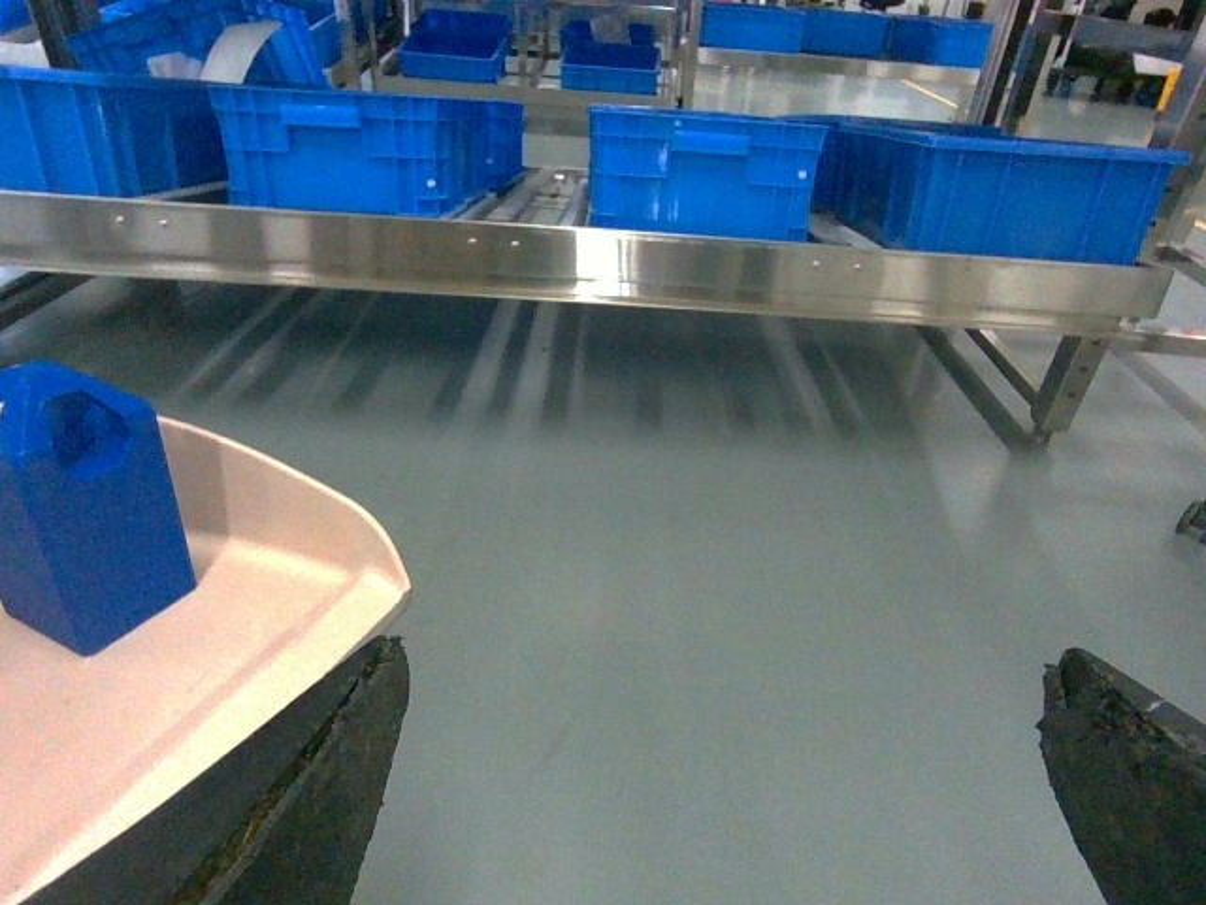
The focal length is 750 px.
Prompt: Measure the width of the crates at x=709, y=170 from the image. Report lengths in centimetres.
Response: approx. 16.7 centimetres

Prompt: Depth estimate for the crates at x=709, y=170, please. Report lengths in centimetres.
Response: approx. 106.3 centimetres

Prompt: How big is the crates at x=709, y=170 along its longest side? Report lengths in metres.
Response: approx. 0.313 metres

